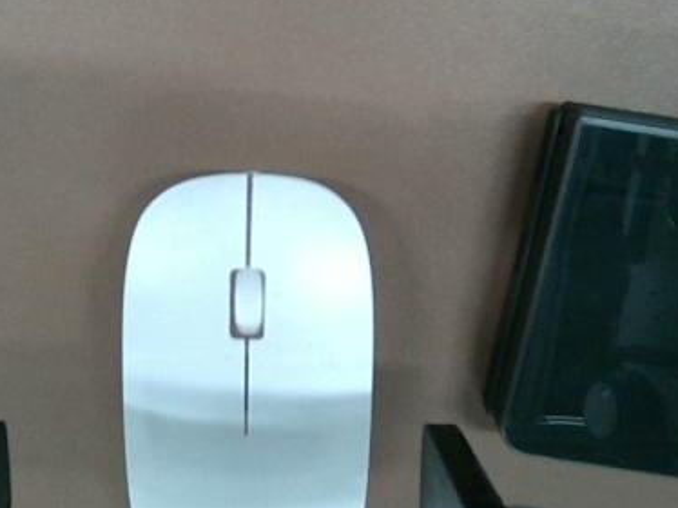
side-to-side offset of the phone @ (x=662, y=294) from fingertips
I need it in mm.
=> 102 millimetres right.
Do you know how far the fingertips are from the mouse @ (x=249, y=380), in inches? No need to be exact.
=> Around 1 inch, I'd say.
